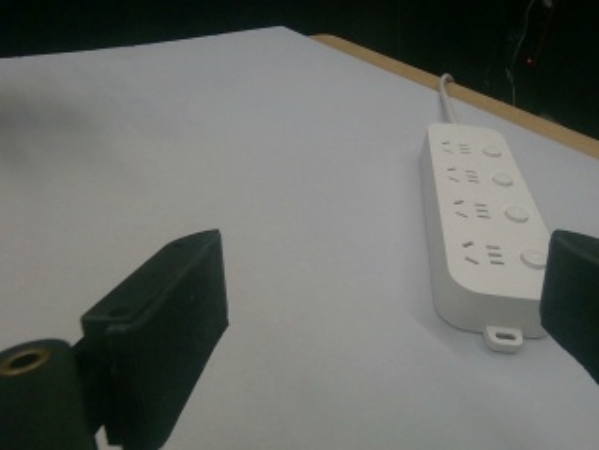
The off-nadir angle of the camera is 51 deg.
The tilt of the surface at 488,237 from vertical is 90 deg.
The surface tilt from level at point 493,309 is 85 deg.
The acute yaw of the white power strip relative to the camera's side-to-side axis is 80 deg.
